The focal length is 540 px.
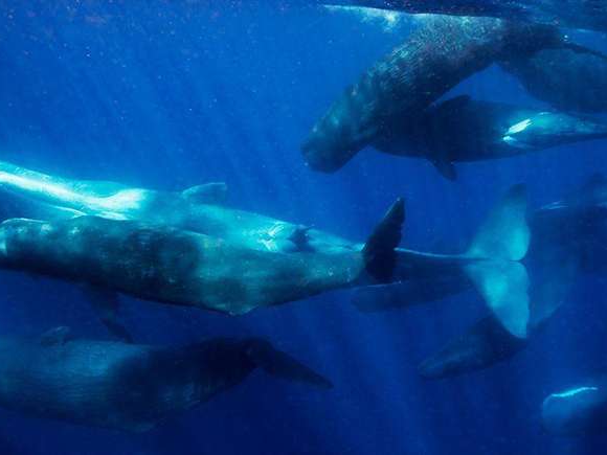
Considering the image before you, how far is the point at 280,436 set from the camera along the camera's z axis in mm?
16904

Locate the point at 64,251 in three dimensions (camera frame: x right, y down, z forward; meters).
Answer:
(-3.50, 0.35, 7.89)

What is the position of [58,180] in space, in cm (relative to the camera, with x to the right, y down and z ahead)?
(-623, -120, 1370)

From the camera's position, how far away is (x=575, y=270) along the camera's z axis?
14.7m

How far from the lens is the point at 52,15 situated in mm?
47008

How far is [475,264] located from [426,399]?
27.8ft

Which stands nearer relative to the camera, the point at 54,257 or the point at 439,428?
the point at 54,257

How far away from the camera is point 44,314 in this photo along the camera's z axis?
1761 cm

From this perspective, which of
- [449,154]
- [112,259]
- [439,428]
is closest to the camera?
[112,259]

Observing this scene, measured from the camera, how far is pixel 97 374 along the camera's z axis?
11226 mm

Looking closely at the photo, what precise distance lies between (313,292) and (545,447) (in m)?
13.8

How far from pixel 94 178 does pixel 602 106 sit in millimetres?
24439

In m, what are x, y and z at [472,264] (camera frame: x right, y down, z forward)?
(3.64, 0.79, 11.48)

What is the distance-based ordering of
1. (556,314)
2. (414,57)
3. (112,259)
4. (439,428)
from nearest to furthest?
(112,259) < (414,57) < (439,428) < (556,314)

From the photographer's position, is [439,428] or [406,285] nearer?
[406,285]

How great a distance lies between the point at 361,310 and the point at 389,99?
651 centimetres

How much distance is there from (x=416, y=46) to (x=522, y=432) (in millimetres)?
14164

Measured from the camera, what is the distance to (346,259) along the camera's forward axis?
26.5ft

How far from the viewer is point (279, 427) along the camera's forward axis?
16983mm

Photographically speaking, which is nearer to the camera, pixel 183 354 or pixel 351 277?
pixel 351 277

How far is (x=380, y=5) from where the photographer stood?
1925cm

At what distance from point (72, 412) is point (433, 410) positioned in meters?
11.7

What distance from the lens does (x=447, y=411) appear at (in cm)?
1827
